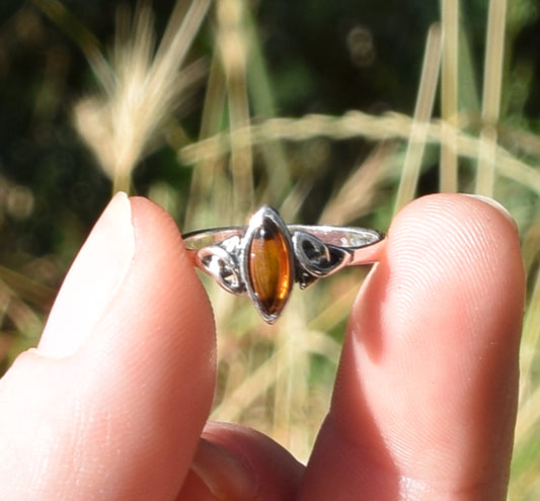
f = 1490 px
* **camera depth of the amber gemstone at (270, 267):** 135 millimeters
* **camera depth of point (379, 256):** 142 millimeters
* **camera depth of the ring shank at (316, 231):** 150 millimeters
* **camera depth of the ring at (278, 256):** 135 millimeters
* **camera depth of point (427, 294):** 139 millimeters
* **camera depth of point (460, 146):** 194 millimeters
